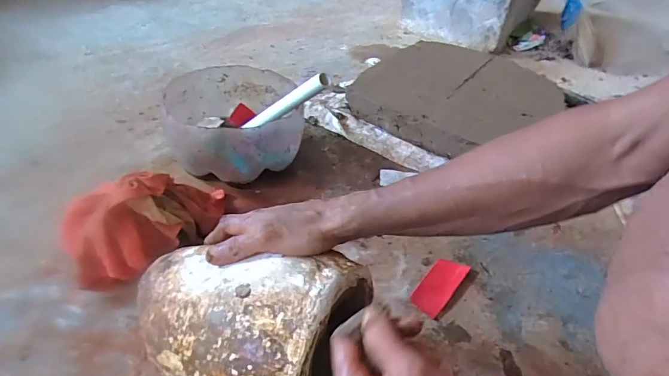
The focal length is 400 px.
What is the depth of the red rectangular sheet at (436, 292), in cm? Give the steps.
Opposite edges: (456, 262), (421, 311)
True size ≈ 8.6 cm
Size in the image = sqrt((456 - 421)^2 + (311 - 262)^2) = 60 px
Depth = focal length * true size / size in the image = 400 * 8.6 / 60 = 57.3 cm
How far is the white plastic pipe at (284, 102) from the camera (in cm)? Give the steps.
Opposite edges: (246, 128), (326, 75)
True size ≈ 16.6 cm
Size in the image = sqrt((326 - 246)^2 + (128 - 75)^2) = 96 px
Depth = focal length * true size / size in the image = 400 * 16.6 / 96 = 69.2 cm
